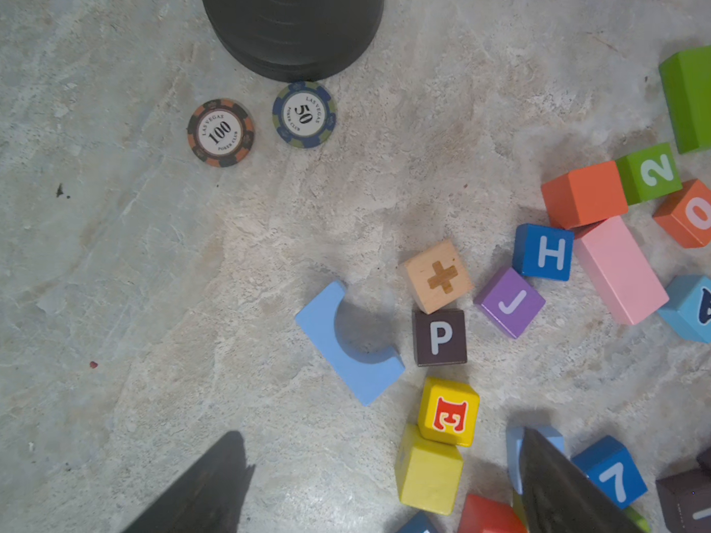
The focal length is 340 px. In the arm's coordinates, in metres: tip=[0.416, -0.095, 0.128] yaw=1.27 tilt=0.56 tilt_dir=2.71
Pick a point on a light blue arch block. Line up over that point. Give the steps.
Light blue arch block: pixel (370, 372)
Where the gripper would land: (371, 364)
Gap right in the image ≈ -0.001 m
Gap up in the image ≈ -0.004 m
Image right, in the arm's axes = (cos(yaw), sin(yaw)) = (cos(1.27), sin(1.27)) = (0.296, 0.955)
Image up, in the arm's axes = (-sin(yaw), cos(yaw)) = (-0.955, 0.296)
Move = gap right × image right + gap up × image up = -0.001 × (0.296, 0.955) + (-0.004) × (-0.955, 0.296) = (0.004, -0.002) m
New position = tip + move = (0.416, -0.095) + (0.004, -0.002) = (0.420, -0.097) m
Distance to move = √(0.004² + (-0.002)²) = 0.004 m
Lined up to begin with (within 0.02 m)? 0.004 < 0.02, so yes
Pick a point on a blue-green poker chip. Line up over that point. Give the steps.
Blue-green poker chip: pixel (305, 111)
Where the gripper would land: (371, 364)
Gap right in the image ≈ -0.040 m
Gap up in the image ≈ 0.139 m
Image right, in the arm's axes = (cos(yaw), sin(yaw)) = (cos(1.27), sin(1.27)) = (0.296, 0.955)
Image up, in the arm's axes = (-sin(yaw), cos(yaw)) = (-0.955, 0.296)
Move = gap right × image right + gap up × image up = -0.040 × (0.296, 0.955) + 0.139 × (-0.955, 0.296) = (-0.145, 0.003) m
New position = tip + move = (0.416, -0.095) + (-0.145, 0.003) = (0.271, -0.092) m
Distance to move = √((-0.145)² + 0.003²) = 0.145 m
Lined up to begin with (within 0.02 m)? 0.145 ≥ 0.02, so no
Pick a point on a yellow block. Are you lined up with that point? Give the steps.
Yellow block: pixel (428, 461)
Where the gripper would land: (371, 364)
Gap right in the image ≈ 0.030 m
Gap up in the image ≈ -0.048 m
Image right, in the arm's axes = (cos(yaw), sin(yaw)) = (cos(1.27), sin(1.27)) = (0.296, 0.955)
Image up, in the arm's axes = (-sin(yaw), cos(yaw)) = (-0.955, 0.296)
Move = gap right × image right + gap up × image up = 0.030 × (0.296, 0.955) + (-0.048) × (-0.955, 0.296) = (0.055, 0.014) m
New position = tip + move = (0.416, -0.095) + (0.055, 0.014) = (0.471, -0.081) m
Distance to move = √(0.055² + 0.014²) = 0.057 m
Lined up (within 0.02 m)? 0.057 ≥ 0.02, so no
